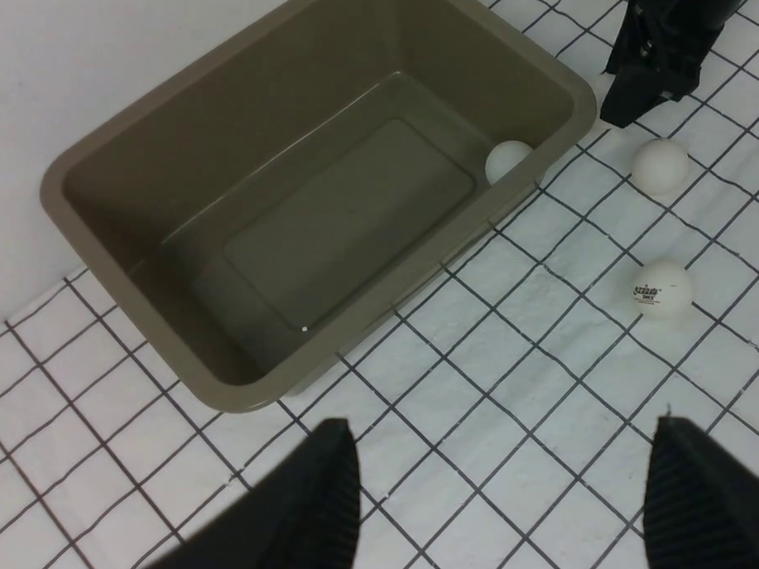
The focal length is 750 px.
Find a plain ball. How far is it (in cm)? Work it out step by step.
Position in the image: (663, 291)
Opposite edges: (636, 304), (690, 277)
Size in the image = √((690 - 636)² + (304 - 277)²) = 60 px
Real size ≈ 3.8 cm
Distance from the camera = focal length × real size / size in the image = 750 × 3.8 / 60 = 47.5 cm
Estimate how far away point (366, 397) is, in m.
0.491
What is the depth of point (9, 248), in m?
0.500
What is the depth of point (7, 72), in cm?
43.1
